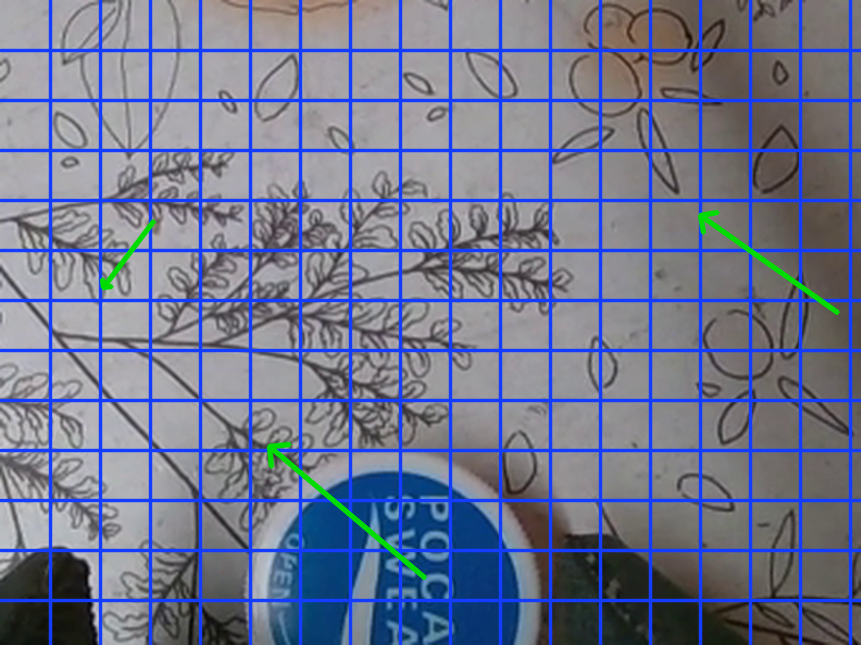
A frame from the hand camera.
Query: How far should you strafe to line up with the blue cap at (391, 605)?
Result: right by 0.7 centimetres
